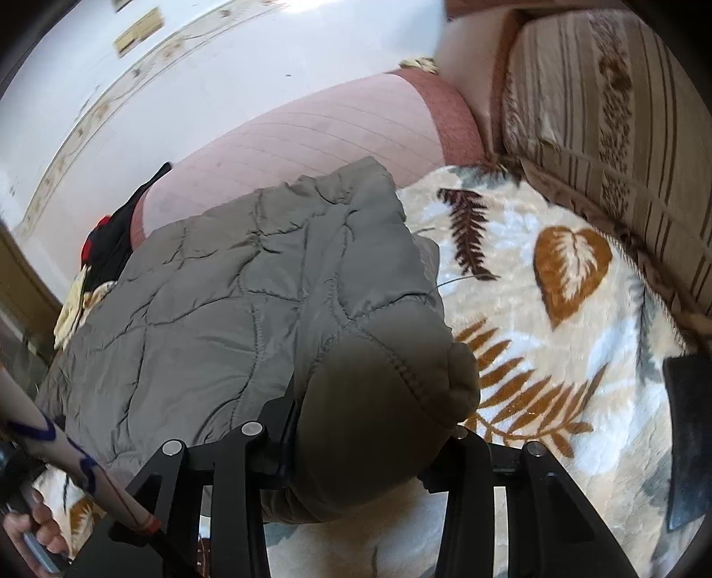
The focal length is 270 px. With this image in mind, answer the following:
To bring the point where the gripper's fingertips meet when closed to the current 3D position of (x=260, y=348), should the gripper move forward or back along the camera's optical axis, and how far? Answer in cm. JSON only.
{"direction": "forward", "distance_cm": 2.5}

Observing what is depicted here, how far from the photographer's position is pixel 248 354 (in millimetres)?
153

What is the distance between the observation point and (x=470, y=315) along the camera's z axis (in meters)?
0.228

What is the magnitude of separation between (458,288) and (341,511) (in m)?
0.223

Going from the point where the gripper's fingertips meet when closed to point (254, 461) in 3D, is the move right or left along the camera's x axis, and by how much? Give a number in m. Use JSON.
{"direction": "left", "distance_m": 0.028}

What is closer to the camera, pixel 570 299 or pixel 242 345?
pixel 242 345

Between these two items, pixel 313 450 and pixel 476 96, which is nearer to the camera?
pixel 313 450

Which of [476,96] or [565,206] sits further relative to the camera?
[476,96]

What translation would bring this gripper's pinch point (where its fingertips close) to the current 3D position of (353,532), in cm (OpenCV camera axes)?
(0.0, 11.3, 0.6)

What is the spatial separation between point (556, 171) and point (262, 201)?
417mm

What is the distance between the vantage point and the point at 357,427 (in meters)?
0.067

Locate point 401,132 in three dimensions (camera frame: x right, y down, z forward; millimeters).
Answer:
(84, -297, 393)

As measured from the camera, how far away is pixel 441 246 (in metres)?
0.298

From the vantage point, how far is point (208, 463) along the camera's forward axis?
0.202 ft

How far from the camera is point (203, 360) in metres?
0.153

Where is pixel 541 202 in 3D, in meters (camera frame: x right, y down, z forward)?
(0.263, -0.145, 0.293)

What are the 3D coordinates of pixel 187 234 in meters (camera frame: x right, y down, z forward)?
(-0.166, -0.073, 0.233)

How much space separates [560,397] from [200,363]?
255mm

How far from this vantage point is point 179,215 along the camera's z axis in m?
0.438

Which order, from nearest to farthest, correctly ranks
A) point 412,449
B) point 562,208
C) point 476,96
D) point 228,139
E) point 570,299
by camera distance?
point 412,449 → point 570,299 → point 562,208 → point 476,96 → point 228,139

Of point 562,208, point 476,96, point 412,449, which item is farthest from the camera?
point 476,96

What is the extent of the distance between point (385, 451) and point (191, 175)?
0.577 m

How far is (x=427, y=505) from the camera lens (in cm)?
13.9

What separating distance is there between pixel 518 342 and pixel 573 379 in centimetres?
6.0

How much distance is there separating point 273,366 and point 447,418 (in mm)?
108

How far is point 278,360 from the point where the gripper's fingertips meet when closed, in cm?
4.7

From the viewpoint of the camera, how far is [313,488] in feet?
0.239
